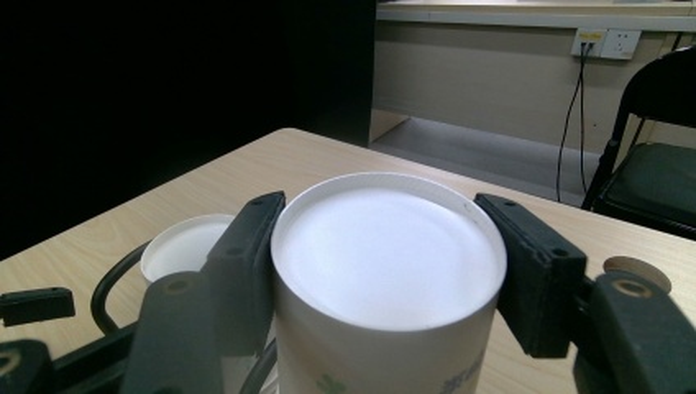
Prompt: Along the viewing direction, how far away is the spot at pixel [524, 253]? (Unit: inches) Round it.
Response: Roughly 3 in from the viewpoint.

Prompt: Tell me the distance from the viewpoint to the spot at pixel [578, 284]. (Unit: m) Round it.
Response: Its depth is about 0.07 m.

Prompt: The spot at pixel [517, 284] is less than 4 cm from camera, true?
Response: Nope.

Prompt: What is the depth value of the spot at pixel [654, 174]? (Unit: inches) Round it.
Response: The camera is 34 in from the spot at pixel [654, 174].

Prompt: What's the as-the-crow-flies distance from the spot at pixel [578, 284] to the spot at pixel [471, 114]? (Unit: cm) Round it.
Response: approx 157 cm

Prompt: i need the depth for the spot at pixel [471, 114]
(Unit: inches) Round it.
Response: I'd estimate 60 in.

